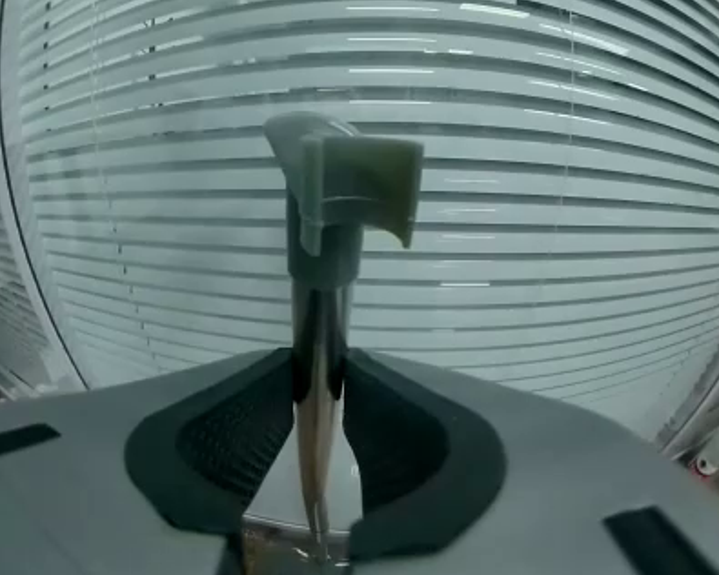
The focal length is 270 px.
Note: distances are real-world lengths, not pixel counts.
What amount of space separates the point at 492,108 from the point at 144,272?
35.3cm

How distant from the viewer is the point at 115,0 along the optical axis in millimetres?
96

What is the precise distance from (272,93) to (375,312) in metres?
0.20

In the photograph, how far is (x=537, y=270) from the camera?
0.750 ft

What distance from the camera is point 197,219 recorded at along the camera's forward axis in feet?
0.69

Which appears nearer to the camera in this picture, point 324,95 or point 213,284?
point 324,95

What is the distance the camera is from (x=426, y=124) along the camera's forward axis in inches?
6.60

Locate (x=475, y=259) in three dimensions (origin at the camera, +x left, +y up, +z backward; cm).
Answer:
(-9.7, 2.1, -22.3)

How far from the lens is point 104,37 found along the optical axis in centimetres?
11.4

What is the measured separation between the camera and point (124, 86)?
142 millimetres

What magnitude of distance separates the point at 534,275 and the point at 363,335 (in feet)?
0.54

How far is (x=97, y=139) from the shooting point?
166mm

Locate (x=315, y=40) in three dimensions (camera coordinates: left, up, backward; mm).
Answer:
(25, 163, -135)

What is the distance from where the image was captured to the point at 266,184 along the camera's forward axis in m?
0.19

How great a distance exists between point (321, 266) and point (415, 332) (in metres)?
0.19

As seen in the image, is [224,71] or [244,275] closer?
[224,71]

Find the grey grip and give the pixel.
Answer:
(344, 182)

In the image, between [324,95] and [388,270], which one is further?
[388,270]

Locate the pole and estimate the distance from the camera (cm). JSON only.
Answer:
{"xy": [317, 381], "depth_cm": 10.7}
